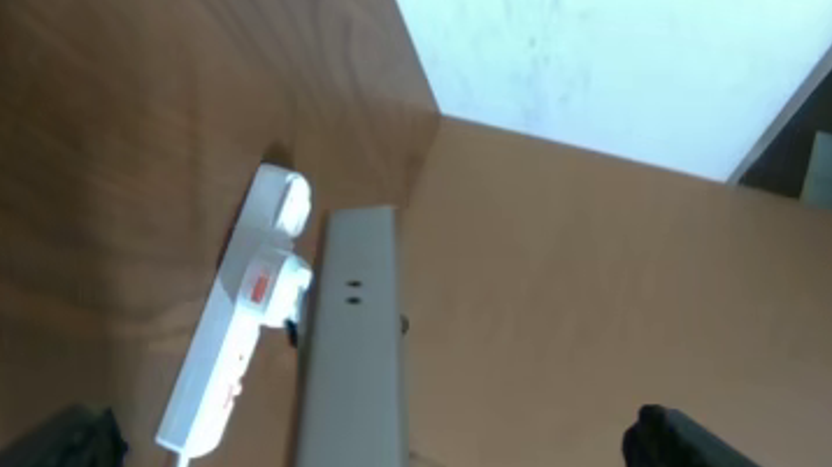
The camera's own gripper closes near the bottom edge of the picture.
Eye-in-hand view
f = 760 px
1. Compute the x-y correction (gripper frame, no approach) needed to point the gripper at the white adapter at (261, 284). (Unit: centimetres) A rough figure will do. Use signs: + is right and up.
(-8, -21)
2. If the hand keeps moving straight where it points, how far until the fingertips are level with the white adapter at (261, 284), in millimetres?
352
